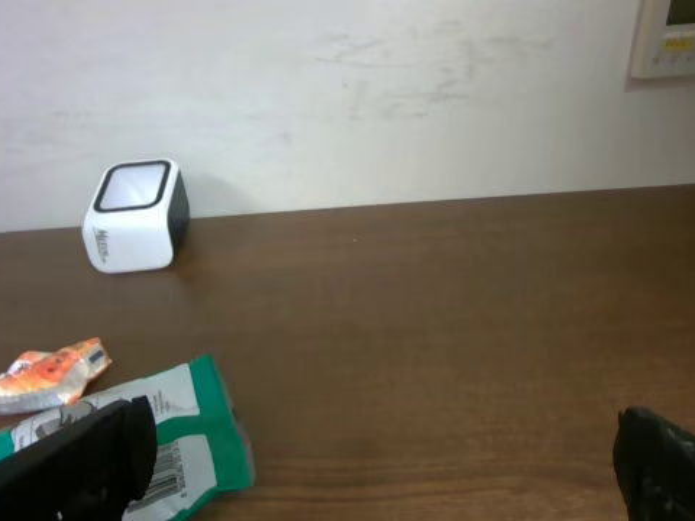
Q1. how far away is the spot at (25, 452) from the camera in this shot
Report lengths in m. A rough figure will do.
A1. 0.07 m

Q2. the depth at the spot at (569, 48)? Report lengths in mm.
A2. 519 mm

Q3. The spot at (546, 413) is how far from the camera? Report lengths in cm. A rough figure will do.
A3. 30 cm

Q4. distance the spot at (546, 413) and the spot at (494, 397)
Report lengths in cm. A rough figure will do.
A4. 3 cm

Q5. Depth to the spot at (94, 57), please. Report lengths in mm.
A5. 547 mm

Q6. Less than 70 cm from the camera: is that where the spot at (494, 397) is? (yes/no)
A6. yes

